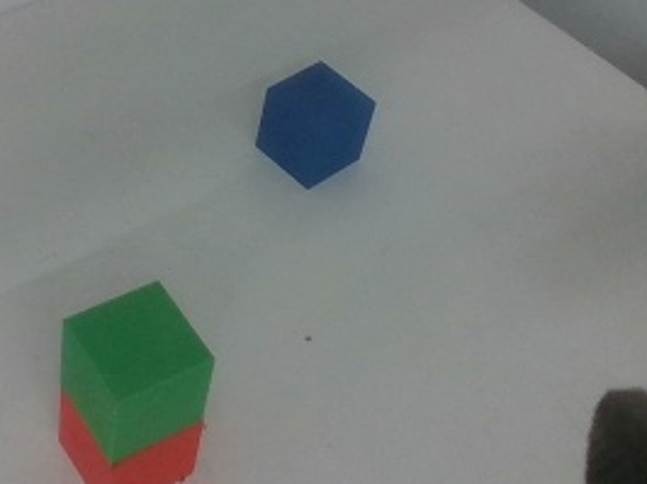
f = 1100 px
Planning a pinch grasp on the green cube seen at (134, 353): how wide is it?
I'd say 6.6 centimeters.
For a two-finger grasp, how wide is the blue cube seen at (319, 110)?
7.3 centimeters, roughly.
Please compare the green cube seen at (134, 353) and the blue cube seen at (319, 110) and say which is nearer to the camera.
The green cube is the nearer one.
